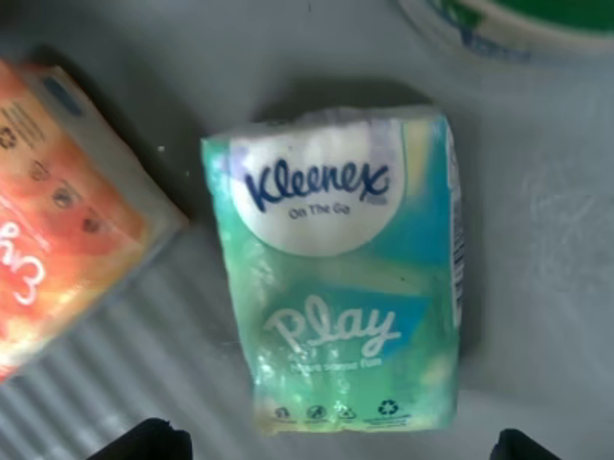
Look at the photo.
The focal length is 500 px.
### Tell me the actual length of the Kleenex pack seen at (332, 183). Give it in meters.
Approx. 0.074 meters.

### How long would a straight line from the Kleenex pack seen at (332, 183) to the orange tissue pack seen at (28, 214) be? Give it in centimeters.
Approx. 7.2 centimeters.

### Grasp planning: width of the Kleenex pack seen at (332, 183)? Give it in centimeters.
Approx. 5.2 centimeters.

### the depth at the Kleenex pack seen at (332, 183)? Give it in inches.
Approx. 4.0 inches.

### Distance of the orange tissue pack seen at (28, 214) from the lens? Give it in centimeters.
Approx. 11.4 centimeters.

